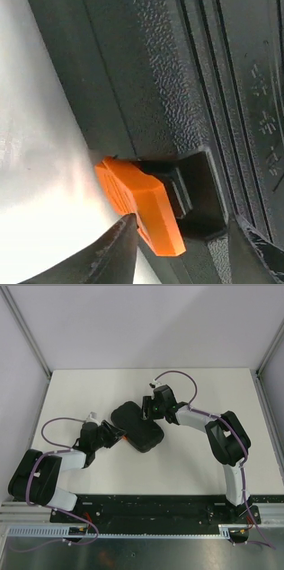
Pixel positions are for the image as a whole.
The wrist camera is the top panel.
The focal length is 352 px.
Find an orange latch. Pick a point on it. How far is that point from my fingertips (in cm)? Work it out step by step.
Where the fingertips would meet: at (182, 223), depth: about 14.9 cm
Orange latch: at (140, 195), depth: about 15.9 cm
Ahead = object depth - fingertip depth = 15.9 - 14.9 = 1.0 cm
Right of the fingertips: about -1.9 cm
Down from the fingertips: about -1.1 cm
Straight-line distance = sqrt(ahead^2 + right^2 + down^2) = sqrt(1.0^2 + (-1.9)^2 + (-1.1)^2) = 2.4 cm
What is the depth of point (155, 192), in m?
0.16
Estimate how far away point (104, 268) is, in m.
0.09
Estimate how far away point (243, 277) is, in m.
0.11
